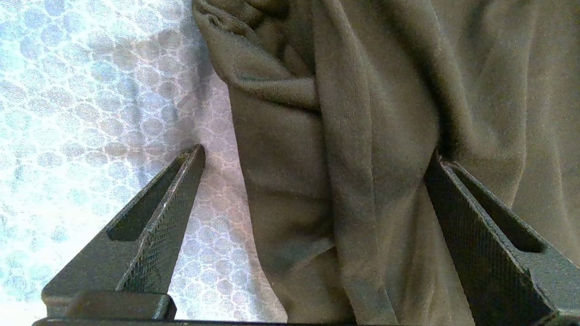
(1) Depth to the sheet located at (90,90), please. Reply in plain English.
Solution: The camera sees the sheet located at (90,90) at a depth of 4 in.
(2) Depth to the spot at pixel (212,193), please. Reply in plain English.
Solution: The camera sees the spot at pixel (212,193) at a depth of 4 in.
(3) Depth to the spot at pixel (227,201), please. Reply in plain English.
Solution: The camera sees the spot at pixel (227,201) at a depth of 4 in.
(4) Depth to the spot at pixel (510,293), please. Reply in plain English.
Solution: The camera sees the spot at pixel (510,293) at a depth of 3 in.
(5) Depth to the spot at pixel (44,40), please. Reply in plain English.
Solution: The camera sees the spot at pixel (44,40) at a depth of 3 in.
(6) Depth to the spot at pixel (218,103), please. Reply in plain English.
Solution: The camera sees the spot at pixel (218,103) at a depth of 4 in.
